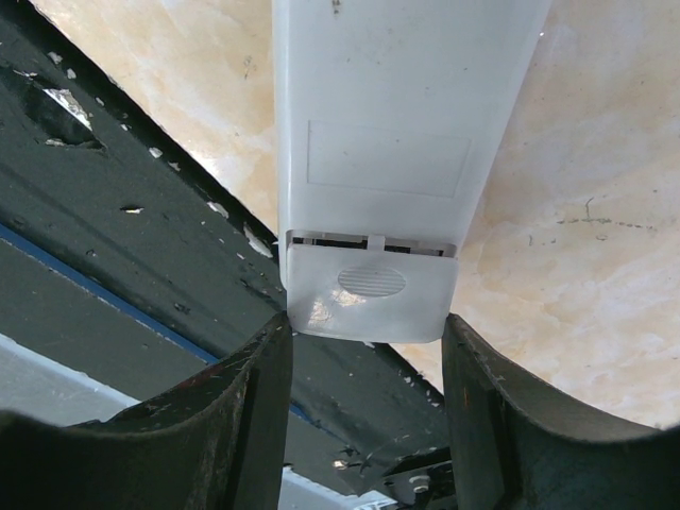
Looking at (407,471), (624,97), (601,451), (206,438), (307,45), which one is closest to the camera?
(601,451)

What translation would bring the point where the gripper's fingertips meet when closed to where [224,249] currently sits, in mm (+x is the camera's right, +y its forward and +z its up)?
(-48, 10, 23)

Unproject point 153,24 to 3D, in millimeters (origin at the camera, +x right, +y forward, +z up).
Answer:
(-42, 109, 53)

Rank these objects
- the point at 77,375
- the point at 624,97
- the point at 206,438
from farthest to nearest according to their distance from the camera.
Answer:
the point at 77,375 > the point at 624,97 > the point at 206,438

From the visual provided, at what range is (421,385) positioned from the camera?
22.1 centimetres

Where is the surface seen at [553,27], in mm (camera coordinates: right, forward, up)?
(49, 102, 53)

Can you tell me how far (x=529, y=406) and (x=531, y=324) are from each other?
4.71 inches

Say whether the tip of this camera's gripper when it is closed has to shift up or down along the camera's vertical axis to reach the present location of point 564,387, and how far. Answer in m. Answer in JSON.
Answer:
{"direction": "down", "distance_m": 0.045}

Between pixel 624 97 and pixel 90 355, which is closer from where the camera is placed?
pixel 624 97

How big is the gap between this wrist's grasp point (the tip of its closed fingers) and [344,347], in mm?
53

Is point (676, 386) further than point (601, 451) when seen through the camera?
Yes

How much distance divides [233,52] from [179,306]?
103 mm

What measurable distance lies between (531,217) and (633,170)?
3.2cm

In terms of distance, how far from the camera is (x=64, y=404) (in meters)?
0.231

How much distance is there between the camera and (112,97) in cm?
12.4

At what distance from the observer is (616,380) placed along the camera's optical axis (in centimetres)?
21.3

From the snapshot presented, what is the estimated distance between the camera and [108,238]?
157 millimetres

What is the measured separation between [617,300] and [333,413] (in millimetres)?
147

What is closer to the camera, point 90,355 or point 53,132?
point 53,132

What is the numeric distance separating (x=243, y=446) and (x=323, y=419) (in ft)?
0.555

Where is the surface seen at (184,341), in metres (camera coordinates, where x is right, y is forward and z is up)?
(-0.063, 0.193, -0.035)

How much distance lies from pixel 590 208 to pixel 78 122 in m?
0.150

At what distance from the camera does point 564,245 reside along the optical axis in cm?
15.1

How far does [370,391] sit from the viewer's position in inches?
8.81

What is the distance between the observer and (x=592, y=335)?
0.613 ft

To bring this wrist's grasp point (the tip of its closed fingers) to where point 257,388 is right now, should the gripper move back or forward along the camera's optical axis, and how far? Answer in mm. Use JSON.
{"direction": "back", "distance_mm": 59}

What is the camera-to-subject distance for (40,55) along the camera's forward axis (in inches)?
4.53
